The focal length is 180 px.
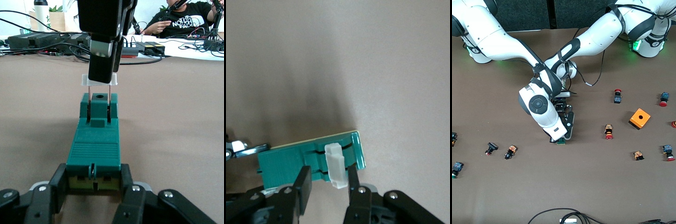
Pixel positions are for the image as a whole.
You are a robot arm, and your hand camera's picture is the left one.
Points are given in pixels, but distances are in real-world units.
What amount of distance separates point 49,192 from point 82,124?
86 mm

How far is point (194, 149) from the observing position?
7.88 inches

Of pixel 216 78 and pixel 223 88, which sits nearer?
pixel 223 88

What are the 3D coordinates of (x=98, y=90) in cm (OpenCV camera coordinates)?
(-2.7, -4.1, 34.9)

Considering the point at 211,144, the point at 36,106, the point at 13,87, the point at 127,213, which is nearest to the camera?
the point at 127,213

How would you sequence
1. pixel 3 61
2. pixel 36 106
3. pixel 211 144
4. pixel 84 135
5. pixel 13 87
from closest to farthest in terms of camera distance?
pixel 84 135
pixel 211 144
pixel 36 106
pixel 13 87
pixel 3 61

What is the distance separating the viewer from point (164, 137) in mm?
219

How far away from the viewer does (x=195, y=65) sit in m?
0.54

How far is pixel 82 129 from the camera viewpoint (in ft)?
0.58

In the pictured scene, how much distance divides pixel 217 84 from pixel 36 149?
0.39m

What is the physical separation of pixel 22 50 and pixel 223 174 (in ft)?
2.21

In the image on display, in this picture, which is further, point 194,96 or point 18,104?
point 194,96

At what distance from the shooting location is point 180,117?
26.2 centimetres

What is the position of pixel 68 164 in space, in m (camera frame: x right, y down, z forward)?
(-0.034, 0.041, 0.140)

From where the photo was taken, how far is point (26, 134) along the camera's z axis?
219mm

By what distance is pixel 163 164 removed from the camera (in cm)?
18.0

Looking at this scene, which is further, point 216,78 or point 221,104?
point 216,78

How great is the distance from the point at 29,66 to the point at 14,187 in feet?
1.37

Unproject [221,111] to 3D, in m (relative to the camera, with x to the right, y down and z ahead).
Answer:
(0.171, 0.000, 0.282)

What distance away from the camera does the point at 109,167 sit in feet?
0.46

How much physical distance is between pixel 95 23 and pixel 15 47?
669mm

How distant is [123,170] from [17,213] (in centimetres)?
7.7

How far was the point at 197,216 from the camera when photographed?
0.296 ft
